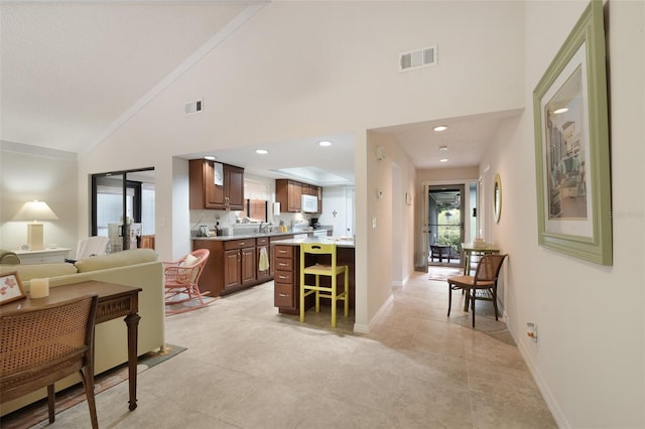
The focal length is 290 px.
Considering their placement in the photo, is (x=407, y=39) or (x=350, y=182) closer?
(x=407, y=39)

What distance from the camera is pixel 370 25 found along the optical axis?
296 centimetres

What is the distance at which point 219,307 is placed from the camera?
12.8ft

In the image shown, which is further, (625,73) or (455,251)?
(455,251)

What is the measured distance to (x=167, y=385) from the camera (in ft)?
6.88

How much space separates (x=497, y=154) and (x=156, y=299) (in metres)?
4.22

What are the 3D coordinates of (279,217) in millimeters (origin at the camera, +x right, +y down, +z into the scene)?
(-1057, 62, 7047)

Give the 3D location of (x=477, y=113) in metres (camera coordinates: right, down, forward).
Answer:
(1.38, -0.90, 2.54)

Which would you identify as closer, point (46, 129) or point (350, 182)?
point (46, 129)

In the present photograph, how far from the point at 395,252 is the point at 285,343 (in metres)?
2.74

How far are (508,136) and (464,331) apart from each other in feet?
6.98

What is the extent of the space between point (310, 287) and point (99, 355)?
199 cm

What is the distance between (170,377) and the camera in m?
2.20

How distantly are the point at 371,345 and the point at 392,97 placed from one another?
2.46 m

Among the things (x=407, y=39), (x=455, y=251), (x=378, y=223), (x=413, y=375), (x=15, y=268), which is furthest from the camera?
(x=455, y=251)

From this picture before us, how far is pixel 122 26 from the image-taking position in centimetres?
337

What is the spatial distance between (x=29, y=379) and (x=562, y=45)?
3134 mm

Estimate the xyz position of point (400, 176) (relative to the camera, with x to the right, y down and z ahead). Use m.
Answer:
(1.33, -0.64, 4.87)

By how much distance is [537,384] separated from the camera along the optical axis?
2082 mm

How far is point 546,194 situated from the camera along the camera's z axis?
1.82 m

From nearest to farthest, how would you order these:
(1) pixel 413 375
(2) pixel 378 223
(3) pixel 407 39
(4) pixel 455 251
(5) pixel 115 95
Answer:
(1) pixel 413 375
(3) pixel 407 39
(2) pixel 378 223
(5) pixel 115 95
(4) pixel 455 251

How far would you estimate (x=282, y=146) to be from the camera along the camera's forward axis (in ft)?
12.4

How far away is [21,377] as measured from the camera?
4.19 ft
